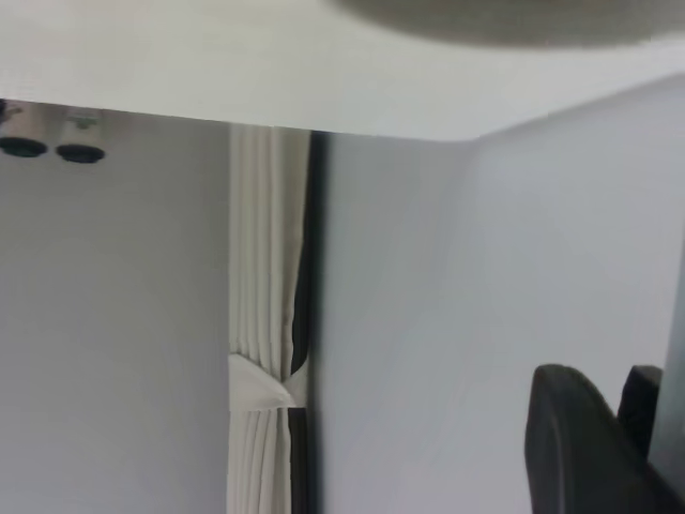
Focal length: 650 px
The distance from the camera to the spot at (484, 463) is 24 inches.
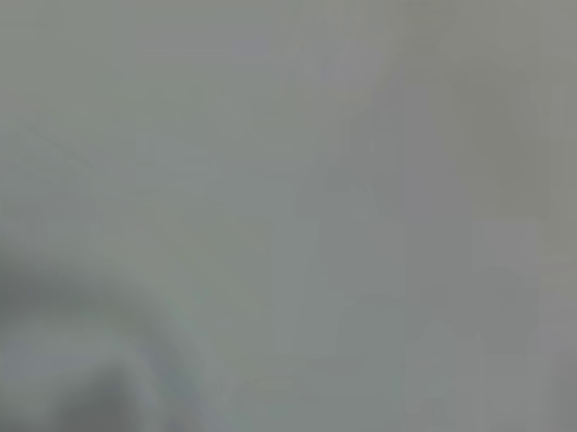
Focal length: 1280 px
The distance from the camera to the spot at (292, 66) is 17 inches.
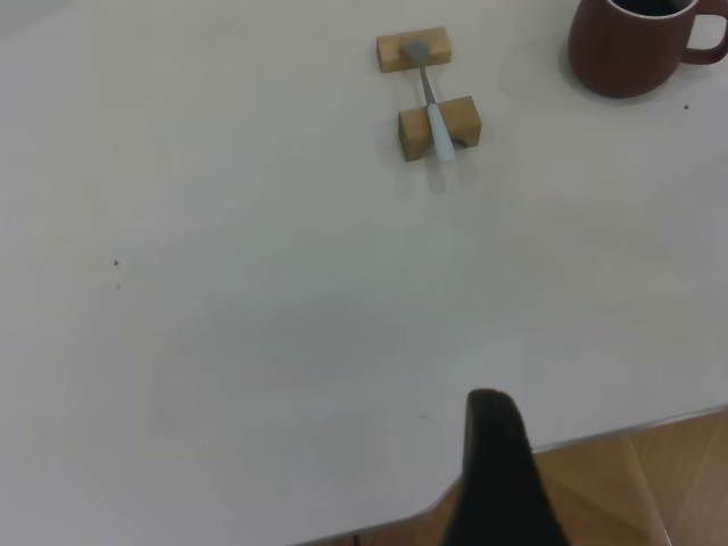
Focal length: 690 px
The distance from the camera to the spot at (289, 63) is 24 inches.
